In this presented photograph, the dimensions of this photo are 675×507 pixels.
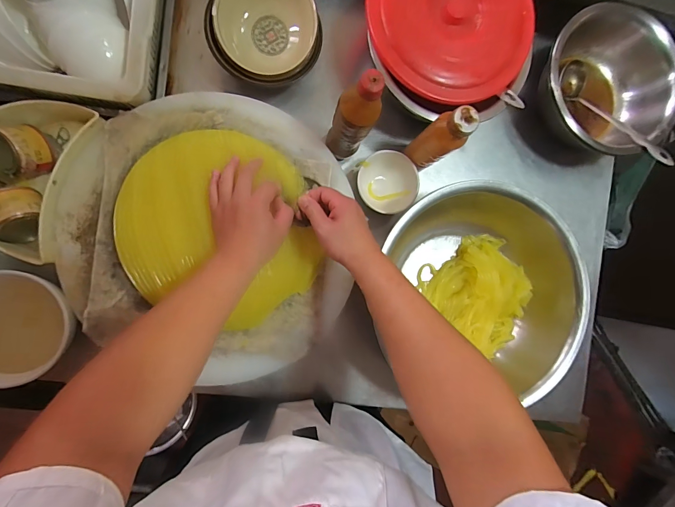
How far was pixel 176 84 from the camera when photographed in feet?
1.89

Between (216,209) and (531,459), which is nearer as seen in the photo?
(531,459)

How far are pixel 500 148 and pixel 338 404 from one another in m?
0.61

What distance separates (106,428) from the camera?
264 mm

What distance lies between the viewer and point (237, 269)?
0.42 metres

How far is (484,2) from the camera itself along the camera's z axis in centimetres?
54.5

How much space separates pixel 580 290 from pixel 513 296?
0.11m

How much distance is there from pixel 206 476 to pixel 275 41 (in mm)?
633

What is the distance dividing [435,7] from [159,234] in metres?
0.56

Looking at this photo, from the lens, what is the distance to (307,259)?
21.11 inches

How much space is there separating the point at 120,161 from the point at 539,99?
78.8 centimetres

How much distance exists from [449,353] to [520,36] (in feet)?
1.82

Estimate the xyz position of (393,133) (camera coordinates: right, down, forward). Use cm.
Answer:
(11.0, -23.4, 64.7)

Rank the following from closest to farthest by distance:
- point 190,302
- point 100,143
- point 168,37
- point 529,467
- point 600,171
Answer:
1. point 529,467
2. point 190,302
3. point 100,143
4. point 168,37
5. point 600,171

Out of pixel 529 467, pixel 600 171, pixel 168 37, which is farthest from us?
pixel 600 171

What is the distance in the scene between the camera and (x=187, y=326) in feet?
1.14

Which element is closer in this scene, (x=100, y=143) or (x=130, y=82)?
(x=130, y=82)

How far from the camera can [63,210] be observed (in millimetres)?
494

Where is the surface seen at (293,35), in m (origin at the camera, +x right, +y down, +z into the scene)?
(-0.075, -0.370, 0.560)

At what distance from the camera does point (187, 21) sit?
0.58 m

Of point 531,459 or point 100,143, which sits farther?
point 100,143

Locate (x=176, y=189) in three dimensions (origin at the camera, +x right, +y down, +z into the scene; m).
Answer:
(-0.231, -0.092, 0.473)

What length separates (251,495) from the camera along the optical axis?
0.860 ft
